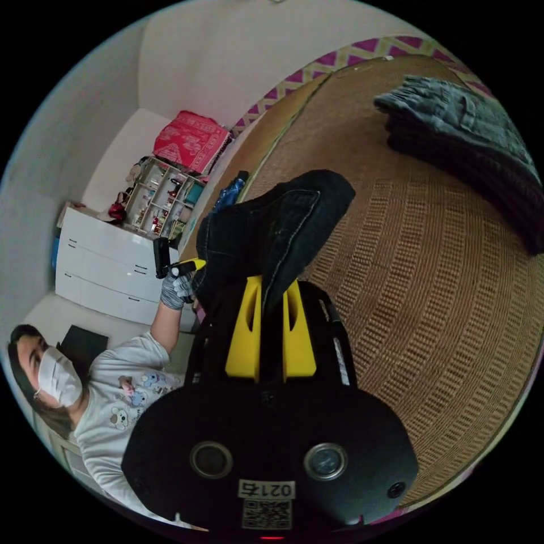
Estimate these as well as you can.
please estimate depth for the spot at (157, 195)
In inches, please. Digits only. 95.3
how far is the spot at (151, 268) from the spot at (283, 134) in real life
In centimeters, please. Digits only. 272.4
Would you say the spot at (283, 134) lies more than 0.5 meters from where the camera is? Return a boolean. True
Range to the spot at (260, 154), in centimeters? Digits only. 82.7
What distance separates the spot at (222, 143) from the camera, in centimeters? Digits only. 225.0
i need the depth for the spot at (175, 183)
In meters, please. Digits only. 2.499
